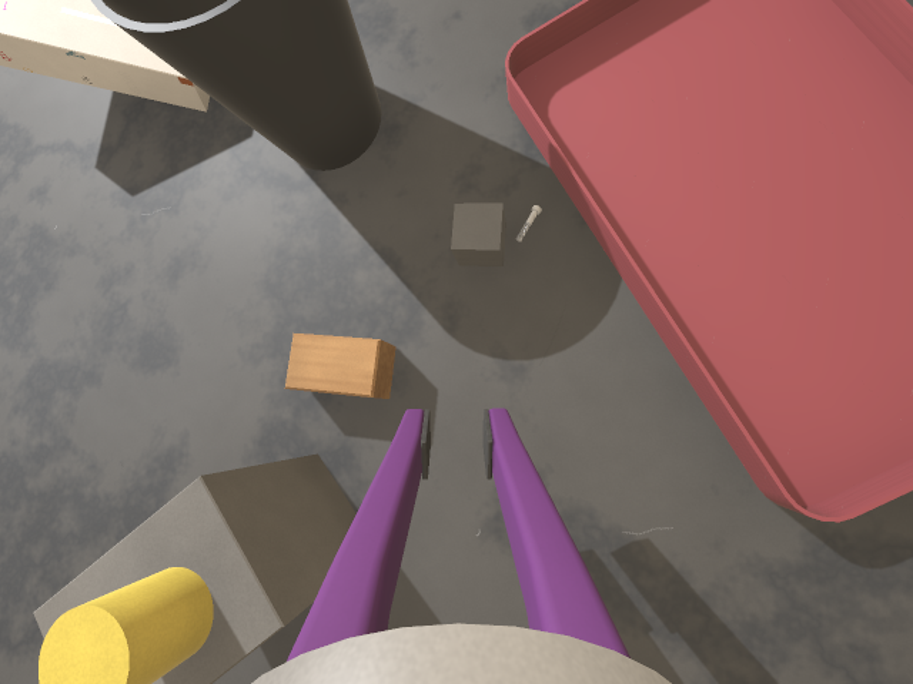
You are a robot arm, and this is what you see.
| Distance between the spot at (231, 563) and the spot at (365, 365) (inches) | 3.5 |
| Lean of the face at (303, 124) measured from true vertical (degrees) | 7 |
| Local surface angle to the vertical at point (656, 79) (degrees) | 90 |
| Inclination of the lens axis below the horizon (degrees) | 76 |
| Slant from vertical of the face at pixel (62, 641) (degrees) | 90 |
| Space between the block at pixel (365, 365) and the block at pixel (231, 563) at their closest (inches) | 1.2 |
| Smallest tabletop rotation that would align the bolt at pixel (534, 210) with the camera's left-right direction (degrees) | 59 |
